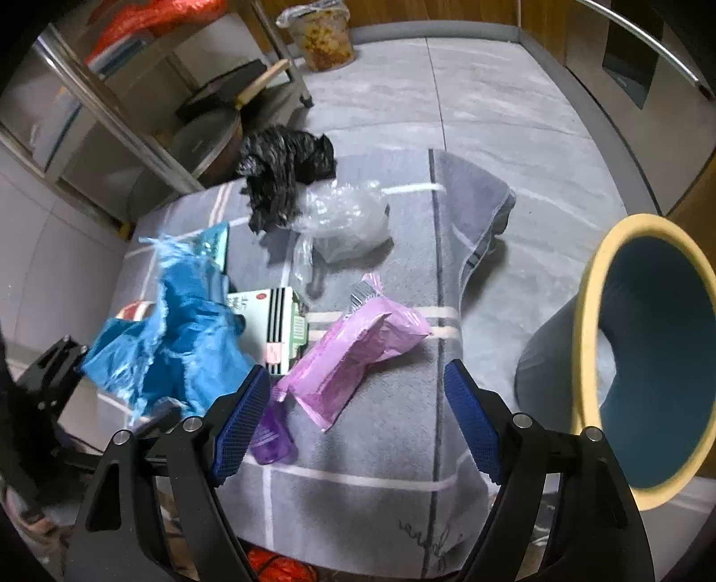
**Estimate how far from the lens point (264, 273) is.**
25.6 centimeters

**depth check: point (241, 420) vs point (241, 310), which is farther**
Point (241, 310)

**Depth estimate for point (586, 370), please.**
12.6 centimeters

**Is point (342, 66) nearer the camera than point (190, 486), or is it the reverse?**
Point (190, 486)

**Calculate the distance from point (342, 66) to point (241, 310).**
108.8 centimeters

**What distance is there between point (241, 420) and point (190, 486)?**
3.6 centimeters

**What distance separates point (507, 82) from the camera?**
58.8 centimeters

